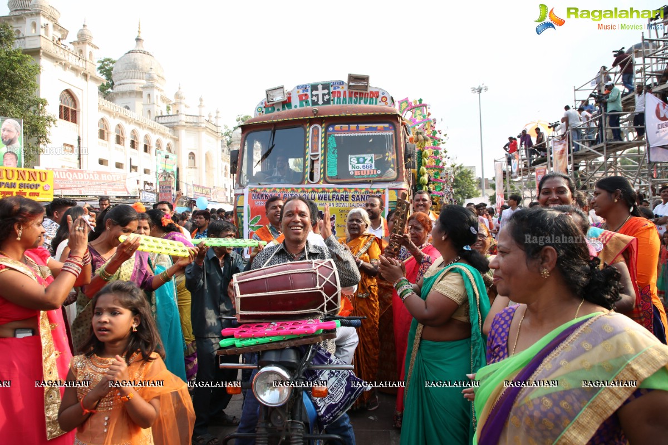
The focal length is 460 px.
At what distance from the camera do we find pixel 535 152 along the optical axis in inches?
666

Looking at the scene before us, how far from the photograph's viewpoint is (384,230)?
5441 millimetres

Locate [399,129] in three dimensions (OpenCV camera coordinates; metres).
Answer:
(0.93, -1.30, 6.40)

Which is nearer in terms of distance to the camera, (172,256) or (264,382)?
(264,382)

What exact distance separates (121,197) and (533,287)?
24.5m

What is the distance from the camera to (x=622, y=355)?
128cm

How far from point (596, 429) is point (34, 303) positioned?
2.59m

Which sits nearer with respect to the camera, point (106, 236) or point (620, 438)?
point (620, 438)

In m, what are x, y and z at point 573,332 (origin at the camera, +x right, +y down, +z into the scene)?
(0.73, 0.34, 1.40)

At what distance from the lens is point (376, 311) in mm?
4359

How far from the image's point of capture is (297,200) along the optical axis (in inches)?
122

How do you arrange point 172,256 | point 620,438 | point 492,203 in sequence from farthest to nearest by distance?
point 492,203, point 172,256, point 620,438

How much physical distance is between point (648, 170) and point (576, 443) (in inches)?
399

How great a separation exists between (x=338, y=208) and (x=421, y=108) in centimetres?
497

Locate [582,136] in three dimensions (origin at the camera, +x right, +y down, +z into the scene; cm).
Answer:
(668, -231, 1224)

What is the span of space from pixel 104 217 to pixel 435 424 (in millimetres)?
2681

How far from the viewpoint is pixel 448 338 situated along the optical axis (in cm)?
259

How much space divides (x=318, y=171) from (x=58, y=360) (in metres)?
4.35

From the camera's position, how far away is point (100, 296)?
2.40 meters

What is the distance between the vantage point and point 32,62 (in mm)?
23703

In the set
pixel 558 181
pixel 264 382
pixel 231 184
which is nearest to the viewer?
pixel 264 382

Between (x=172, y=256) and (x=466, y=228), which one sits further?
(x=172, y=256)

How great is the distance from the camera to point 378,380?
469 centimetres
